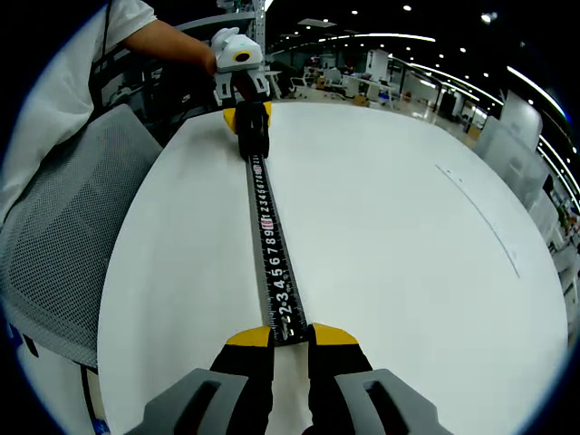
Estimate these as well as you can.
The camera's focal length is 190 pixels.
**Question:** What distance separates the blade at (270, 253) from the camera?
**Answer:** 15.7 cm

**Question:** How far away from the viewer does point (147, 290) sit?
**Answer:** 13.4 cm

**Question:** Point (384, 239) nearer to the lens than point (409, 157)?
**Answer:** yes

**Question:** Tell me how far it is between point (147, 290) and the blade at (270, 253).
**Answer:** 12.4 cm

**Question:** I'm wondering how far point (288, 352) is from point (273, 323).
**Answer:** 2.7 cm

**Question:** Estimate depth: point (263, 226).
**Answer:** 17.7 cm

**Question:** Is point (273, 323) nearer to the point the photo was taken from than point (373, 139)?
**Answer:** yes

